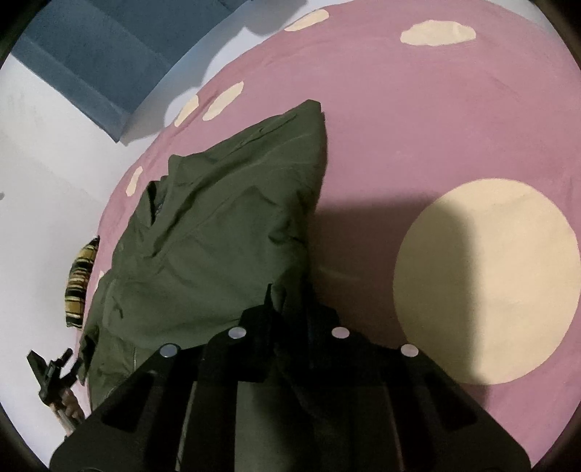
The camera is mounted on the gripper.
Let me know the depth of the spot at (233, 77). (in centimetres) 37.4 centimetres from the camera.
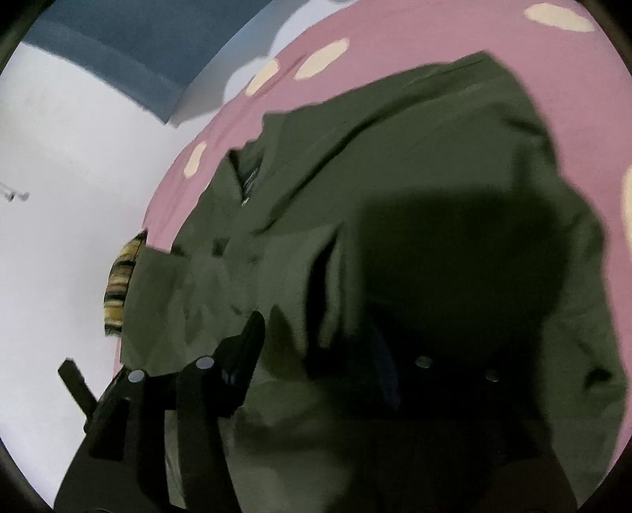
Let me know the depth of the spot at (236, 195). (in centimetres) 26.4 centimetres from the camera.
